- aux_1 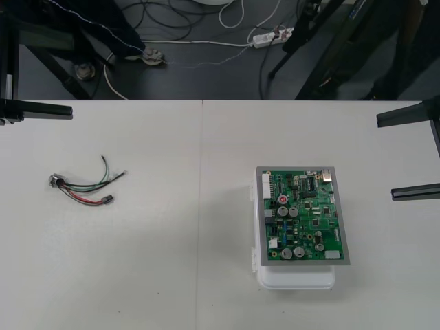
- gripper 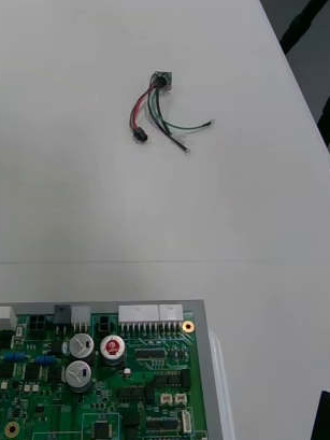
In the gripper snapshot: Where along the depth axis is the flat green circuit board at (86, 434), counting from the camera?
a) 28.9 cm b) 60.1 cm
a) 28.9 cm

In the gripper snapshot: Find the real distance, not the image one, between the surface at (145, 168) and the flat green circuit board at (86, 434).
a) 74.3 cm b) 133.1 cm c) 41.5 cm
c) 41.5 cm

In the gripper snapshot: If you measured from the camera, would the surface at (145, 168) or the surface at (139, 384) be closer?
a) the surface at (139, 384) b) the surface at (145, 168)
a) the surface at (139, 384)

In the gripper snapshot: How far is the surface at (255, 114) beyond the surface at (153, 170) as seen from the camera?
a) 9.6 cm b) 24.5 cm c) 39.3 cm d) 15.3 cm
a) 9.6 cm

